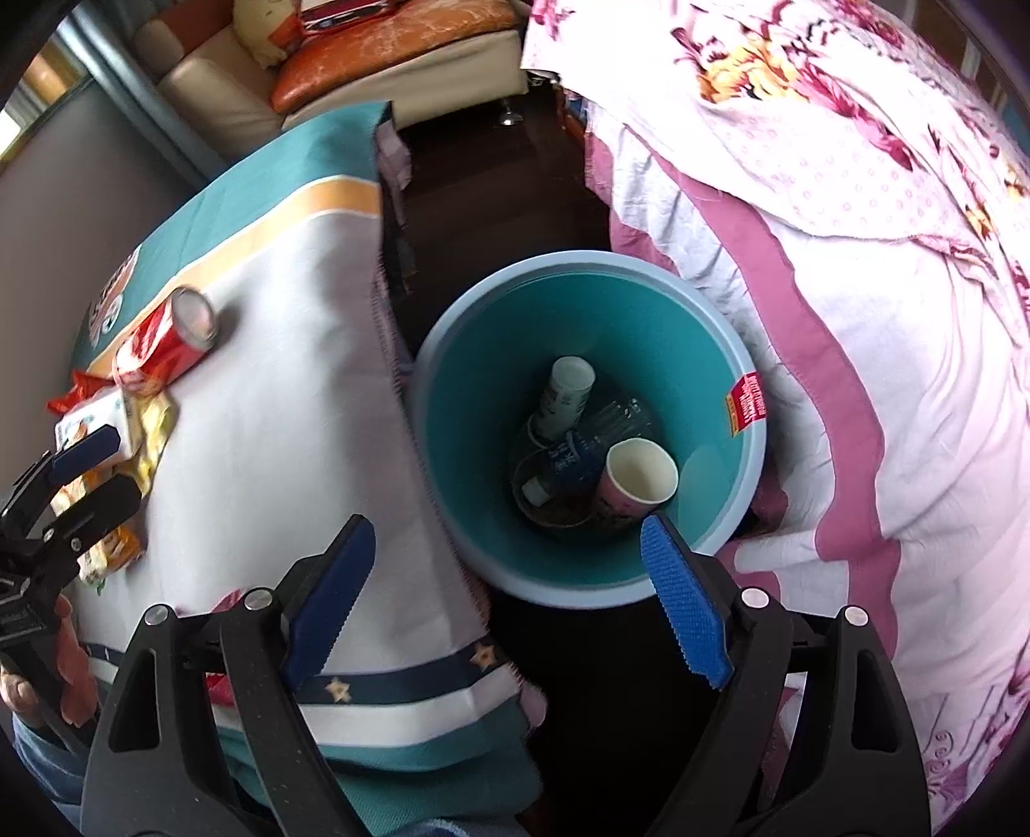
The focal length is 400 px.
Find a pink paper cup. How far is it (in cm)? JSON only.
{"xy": [635, 483], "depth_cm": 35.6}
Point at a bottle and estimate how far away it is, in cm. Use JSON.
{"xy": [559, 469], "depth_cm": 40.6}
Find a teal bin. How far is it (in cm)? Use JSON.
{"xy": [451, 361], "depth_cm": 28.1}
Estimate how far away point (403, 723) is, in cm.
15.3
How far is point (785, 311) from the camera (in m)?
0.220
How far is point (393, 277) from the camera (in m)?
0.617
